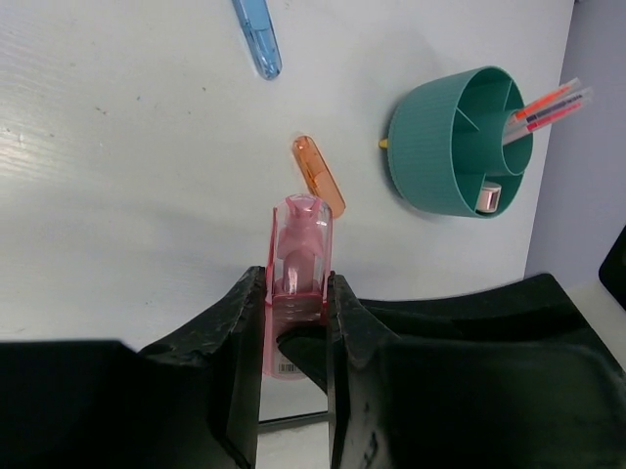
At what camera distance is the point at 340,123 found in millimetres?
382

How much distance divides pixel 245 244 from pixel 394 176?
0.583 feet

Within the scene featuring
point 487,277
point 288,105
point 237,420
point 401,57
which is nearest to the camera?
point 237,420

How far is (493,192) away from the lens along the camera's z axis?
39.4cm

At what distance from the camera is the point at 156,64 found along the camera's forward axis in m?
0.274

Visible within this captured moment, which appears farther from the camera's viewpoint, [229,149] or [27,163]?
[229,149]

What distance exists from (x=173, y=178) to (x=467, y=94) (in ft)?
1.077

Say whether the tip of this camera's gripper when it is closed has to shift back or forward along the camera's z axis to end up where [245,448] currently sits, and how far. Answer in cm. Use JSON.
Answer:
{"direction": "back", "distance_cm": 5.2}

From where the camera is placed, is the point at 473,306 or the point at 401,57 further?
the point at 401,57

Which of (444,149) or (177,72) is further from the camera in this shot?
(444,149)

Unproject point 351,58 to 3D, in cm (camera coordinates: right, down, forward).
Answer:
(3.8, -18.0, 38.1)

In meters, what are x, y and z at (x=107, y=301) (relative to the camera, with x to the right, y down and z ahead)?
(-0.147, 0.045, 0.271)

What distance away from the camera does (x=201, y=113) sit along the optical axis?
0.298m

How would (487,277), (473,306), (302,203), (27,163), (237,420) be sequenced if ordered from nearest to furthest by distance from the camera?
1. (237,420)
2. (302,203)
3. (473,306)
4. (27,163)
5. (487,277)

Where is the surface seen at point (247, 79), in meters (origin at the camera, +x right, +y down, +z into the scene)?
(-0.054, -0.131, 0.317)

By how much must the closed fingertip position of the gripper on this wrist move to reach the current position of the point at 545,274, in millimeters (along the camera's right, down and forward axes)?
(112, 0, 25)

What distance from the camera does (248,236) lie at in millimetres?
334

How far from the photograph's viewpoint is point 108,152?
262 mm

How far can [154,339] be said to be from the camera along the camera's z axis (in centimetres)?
29.4

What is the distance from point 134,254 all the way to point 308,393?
22.6cm

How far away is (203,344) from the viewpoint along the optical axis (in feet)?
0.256

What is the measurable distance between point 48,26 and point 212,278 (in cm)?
20.1

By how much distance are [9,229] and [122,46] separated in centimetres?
14.1

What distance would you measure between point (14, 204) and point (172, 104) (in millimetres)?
123

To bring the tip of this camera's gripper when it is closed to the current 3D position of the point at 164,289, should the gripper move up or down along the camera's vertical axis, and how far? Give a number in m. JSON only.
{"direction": "down", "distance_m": 0.023}

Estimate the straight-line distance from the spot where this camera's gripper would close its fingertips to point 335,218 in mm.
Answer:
237

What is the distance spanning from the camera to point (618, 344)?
153 millimetres
